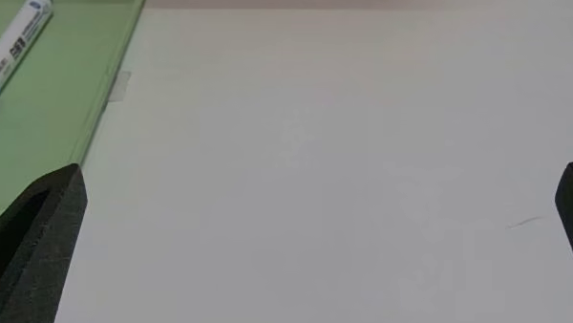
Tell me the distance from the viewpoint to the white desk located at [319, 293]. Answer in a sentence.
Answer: I'd say 23.6 cm.
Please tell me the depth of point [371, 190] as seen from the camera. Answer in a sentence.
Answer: It's 28.4 cm away.
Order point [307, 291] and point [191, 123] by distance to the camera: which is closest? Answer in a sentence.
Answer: Point [307, 291] is nearer.
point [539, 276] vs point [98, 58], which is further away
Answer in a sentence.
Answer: Point [98, 58] sits farther back.
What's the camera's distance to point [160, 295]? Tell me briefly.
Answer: 23.3 cm from the camera.
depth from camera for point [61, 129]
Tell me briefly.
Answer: Estimated at 31.2 cm.
